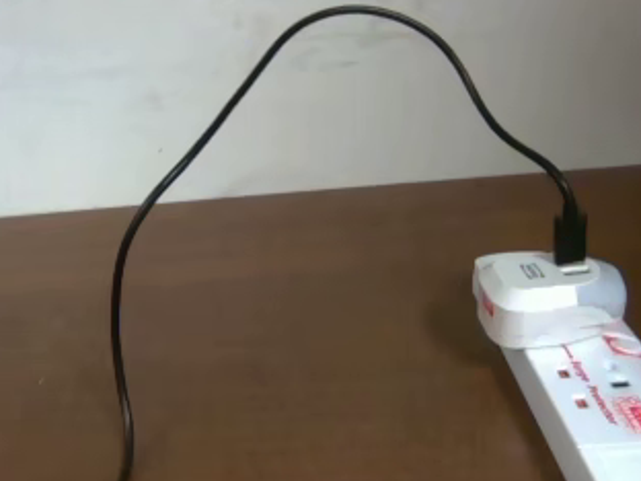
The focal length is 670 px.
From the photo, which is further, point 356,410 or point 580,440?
point 356,410

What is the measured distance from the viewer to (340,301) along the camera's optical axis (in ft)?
1.50

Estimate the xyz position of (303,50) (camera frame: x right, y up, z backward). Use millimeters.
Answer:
(-17, 159, -573)

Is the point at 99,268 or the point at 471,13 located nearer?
the point at 99,268

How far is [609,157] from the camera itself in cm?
64.5

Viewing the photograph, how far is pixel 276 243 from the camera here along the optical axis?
1.764ft

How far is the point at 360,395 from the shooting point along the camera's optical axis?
36.8cm

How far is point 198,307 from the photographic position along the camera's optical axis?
0.45m

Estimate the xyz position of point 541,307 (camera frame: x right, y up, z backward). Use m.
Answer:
(0.109, -0.034, -0.349)

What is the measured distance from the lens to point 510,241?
0.53 meters

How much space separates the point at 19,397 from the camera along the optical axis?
37.1cm

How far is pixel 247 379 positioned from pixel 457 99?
34.1cm

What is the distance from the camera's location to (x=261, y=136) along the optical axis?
60.3 centimetres

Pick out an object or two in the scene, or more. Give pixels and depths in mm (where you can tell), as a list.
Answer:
- socket (615, 401): 321 mm
- black plug (568, 237): 360 mm
- cable (122, 381)

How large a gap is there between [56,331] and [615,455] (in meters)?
0.34

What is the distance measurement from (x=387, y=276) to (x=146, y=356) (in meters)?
0.18

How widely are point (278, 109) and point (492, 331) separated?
1.011 feet

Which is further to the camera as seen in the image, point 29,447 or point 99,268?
point 99,268
